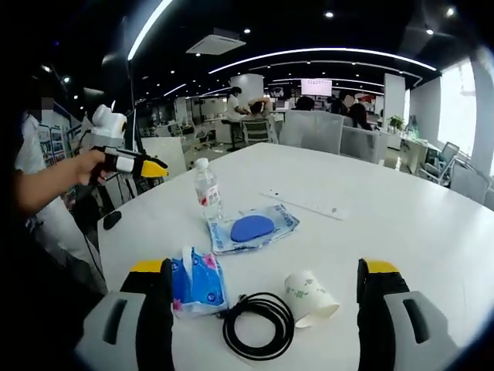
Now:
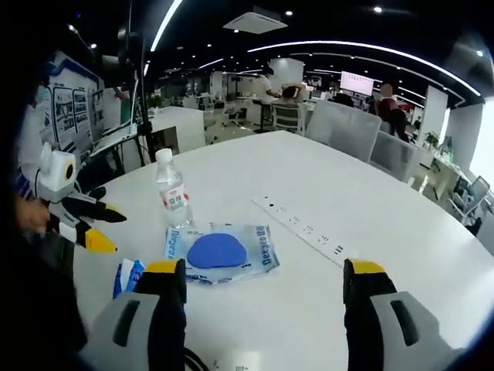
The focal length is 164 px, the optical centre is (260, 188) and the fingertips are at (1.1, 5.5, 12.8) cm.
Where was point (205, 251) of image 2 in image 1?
[244, 229]
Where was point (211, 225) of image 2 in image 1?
[240, 212]
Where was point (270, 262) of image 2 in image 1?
[292, 222]
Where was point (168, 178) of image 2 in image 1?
[207, 179]
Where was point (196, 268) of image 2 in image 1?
[240, 242]
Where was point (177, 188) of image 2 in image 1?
[214, 187]
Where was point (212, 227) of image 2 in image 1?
[242, 213]
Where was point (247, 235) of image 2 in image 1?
[269, 212]
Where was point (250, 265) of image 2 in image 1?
[279, 229]
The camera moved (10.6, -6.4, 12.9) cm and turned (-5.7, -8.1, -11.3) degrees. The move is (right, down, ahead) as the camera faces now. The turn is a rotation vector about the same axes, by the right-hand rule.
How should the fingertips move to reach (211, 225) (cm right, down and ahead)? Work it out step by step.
In image 1: (240, 212)
Lens distortion: small
With the camera's turn undone = (240, 212) rotated by (5.7, 8.1, 11.3) degrees = (261, 193)
Shift in x = 261 - 211 = 50 px
Pixels from centre = 261 - 260 = 1 px
Depth = (focal length · move right - pixels from centre · move ahead) / shift = (164 · 10.6 - 1 · 12.9) / 50 = (1738.4 - 12.9) / 50 = 1725.5 / 50 = 34.5 cm
Right of the camera ≈ -11.0 cm
Down from the camera ≈ 8.1 cm
From the fingertips = (right, down, depth) - fingertips = (-11.0, 8.1, 34.5) - (1.1, 5.5, 12.8) = (-12.1, 2.6, 21.7) cm
If I closed now, would that point be between the fingertips? no
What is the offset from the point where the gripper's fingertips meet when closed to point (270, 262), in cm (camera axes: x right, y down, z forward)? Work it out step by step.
In image 1: (292, 222)
Lens distortion: too large to triangulate
Depth by eye ≈ 27.3 cm
Right of the camera ≈ 1.7 cm
Down from the camera ≈ 13.2 cm
From the fingertips = (right, down, depth) - fingertips = (1.7, 13.2, 27.3) - (1.1, 5.5, 12.8) = (0.6, 7.7, 14.5) cm
If I closed now, would that point be between the fingertips? no
